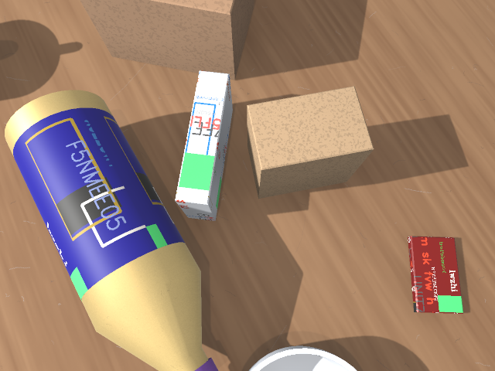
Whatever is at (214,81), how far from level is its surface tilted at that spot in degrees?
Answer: 0
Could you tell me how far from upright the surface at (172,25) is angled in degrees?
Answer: 0
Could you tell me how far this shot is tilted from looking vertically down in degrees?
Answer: 16
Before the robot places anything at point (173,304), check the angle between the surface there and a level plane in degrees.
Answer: 42
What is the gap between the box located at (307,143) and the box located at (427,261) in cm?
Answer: 5.9
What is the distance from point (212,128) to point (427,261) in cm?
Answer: 17.5
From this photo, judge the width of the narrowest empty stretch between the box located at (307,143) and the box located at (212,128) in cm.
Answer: 1.6
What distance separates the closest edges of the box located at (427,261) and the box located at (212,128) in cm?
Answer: 14.1
